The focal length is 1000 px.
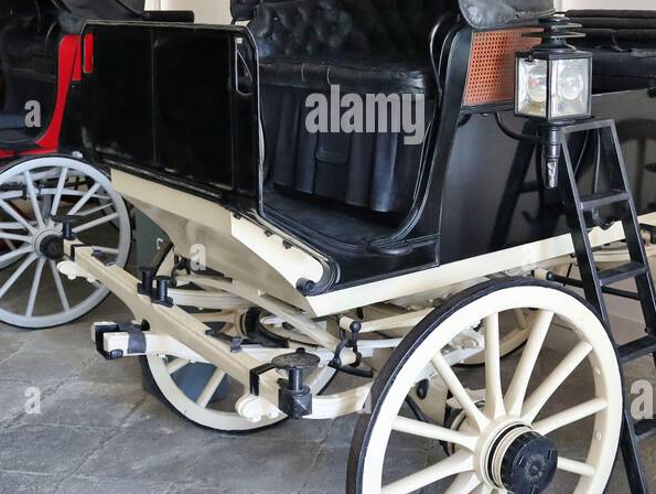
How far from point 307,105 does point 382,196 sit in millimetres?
381

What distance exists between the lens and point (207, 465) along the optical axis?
3.15 meters

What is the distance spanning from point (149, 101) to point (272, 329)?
86cm

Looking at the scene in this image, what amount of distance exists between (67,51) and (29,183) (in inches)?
29.1

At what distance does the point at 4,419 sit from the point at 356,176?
167cm

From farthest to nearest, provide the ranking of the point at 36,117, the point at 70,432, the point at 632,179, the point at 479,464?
the point at 36,117 → the point at 70,432 → the point at 632,179 → the point at 479,464

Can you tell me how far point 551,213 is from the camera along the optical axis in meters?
2.63

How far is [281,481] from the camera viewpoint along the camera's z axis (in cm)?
304

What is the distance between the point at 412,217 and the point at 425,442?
1188 millimetres

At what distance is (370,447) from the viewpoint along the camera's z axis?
2.12 metres

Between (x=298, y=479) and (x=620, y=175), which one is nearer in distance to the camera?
(x=620, y=175)

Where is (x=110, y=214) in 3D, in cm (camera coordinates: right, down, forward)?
(-96, -15, 446)

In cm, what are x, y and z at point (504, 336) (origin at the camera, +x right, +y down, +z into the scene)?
(68, 34, 382)

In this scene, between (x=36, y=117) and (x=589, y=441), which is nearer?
(x=589, y=441)

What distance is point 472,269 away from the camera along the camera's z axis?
2.47 meters

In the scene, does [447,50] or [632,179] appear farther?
[632,179]

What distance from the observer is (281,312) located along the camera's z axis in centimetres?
269

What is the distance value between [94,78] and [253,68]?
897 millimetres

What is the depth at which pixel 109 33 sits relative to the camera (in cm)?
286

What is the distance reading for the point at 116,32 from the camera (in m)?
2.81

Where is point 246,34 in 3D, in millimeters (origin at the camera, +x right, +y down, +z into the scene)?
(-186, -485, 2250)

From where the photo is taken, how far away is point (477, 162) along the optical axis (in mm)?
2415

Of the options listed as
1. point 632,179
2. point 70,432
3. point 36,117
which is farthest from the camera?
point 36,117
